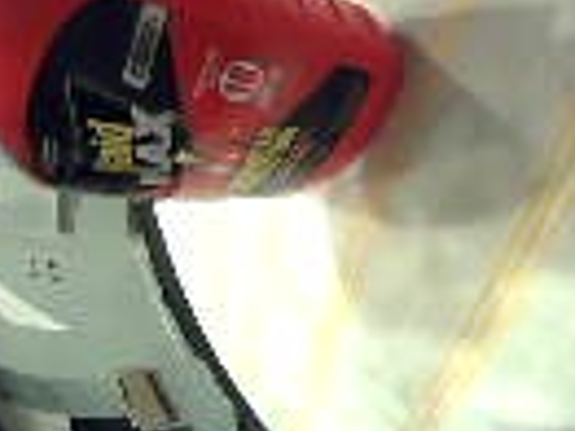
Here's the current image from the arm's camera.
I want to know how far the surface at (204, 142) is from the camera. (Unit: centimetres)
10.2 cm.
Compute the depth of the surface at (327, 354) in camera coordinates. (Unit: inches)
7.6 in.
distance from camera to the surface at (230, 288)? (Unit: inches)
11.1 in.
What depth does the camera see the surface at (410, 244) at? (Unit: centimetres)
13.3 cm.
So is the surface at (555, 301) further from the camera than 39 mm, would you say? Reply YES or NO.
YES.
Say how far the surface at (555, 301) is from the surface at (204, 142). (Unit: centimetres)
11.7 cm.
